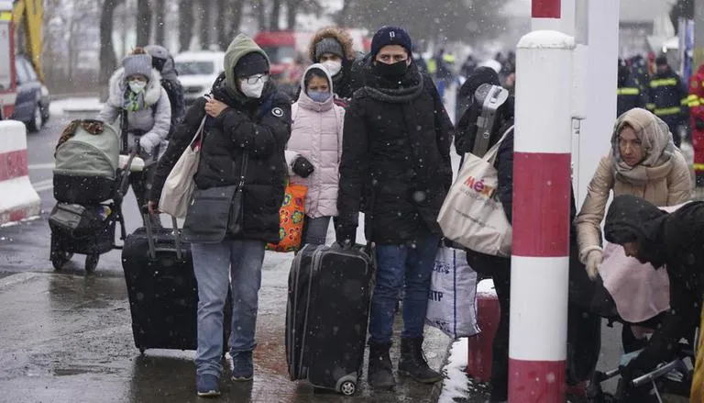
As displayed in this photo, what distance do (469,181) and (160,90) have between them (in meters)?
4.73

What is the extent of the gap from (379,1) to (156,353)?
6621 cm

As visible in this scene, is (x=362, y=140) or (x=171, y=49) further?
(x=171, y=49)

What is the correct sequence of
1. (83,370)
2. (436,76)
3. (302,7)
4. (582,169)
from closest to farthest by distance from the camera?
(83,370) < (582,169) < (436,76) < (302,7)

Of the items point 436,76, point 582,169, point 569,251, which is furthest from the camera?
point 436,76

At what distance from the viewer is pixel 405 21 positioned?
261 feet

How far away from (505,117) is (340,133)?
1489mm

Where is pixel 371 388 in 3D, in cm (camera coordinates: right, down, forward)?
(9, 90, 663)

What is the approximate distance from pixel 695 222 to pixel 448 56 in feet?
139

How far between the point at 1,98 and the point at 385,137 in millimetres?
22198

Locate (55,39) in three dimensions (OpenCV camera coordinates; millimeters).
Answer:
(-14314, -7832, 66438)

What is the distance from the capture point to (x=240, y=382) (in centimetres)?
671

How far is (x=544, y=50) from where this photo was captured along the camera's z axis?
507 centimetres

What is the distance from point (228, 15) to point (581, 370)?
60.8 meters

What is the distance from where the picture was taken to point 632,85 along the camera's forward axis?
2122 cm

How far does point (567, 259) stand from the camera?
17.4ft

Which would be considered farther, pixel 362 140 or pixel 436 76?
pixel 436 76

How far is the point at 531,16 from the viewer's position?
5.38 m

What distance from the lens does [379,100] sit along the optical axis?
6539 millimetres

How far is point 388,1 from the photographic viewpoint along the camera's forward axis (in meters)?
73.3

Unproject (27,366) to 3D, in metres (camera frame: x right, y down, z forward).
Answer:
(-1.65, 0.84, 7.00)

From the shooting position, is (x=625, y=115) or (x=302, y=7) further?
(x=302, y=7)

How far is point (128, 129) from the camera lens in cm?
1030
